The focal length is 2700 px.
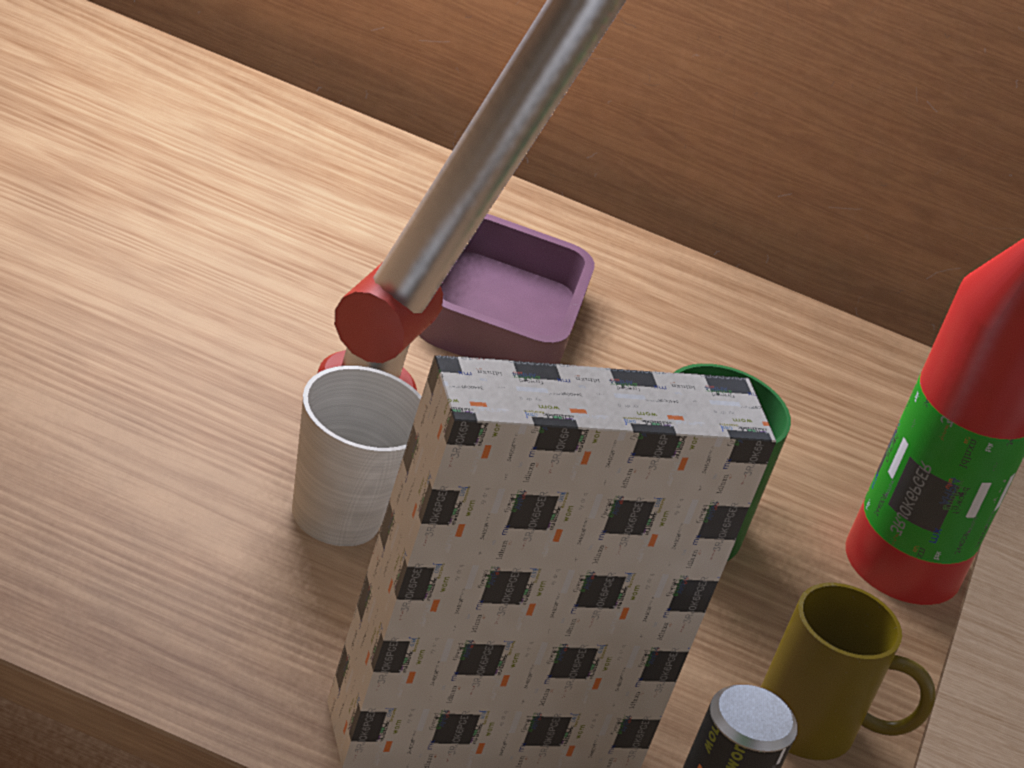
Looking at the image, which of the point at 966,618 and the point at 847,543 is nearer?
the point at 847,543

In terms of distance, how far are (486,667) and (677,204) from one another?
73.1 centimetres

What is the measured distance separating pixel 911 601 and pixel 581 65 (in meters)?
0.477

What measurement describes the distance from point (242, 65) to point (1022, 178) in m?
0.643

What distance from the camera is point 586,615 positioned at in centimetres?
159.6

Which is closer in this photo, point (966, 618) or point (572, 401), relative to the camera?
point (572, 401)

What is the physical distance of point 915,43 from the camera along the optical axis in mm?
2106

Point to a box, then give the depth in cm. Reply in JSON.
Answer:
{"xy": [544, 564], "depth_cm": 156.1}

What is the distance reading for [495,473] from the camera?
4.943ft

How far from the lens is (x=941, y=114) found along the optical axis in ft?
6.990

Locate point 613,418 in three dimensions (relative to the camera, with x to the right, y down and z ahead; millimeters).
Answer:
(57, 19, 1513)

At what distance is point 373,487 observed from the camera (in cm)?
175.9

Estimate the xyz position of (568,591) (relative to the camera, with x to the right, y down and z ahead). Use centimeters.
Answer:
(3.3, 12.1, 158.0)

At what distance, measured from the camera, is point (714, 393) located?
1558mm

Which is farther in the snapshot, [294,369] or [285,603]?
[294,369]

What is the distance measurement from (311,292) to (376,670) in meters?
0.492

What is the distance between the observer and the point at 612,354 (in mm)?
2053

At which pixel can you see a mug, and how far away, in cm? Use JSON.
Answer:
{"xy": [841, 669], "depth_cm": 170.6}

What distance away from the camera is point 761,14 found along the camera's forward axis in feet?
7.000
